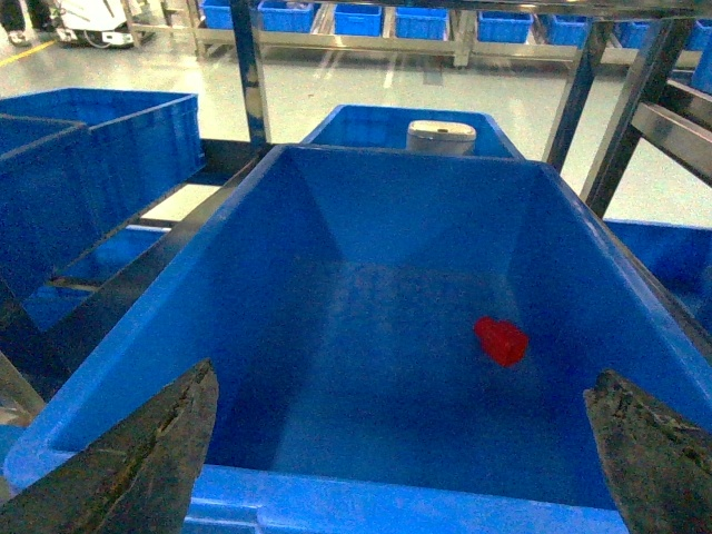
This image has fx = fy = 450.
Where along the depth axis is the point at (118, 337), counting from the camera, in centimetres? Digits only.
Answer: 25.9
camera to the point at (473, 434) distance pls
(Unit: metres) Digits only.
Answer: 0.420
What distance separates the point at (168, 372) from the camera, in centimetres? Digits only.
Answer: 30.0
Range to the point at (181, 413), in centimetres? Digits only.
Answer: 8.1
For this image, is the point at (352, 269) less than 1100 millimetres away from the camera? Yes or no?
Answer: yes
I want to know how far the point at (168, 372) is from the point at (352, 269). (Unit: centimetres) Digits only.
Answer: 38.1
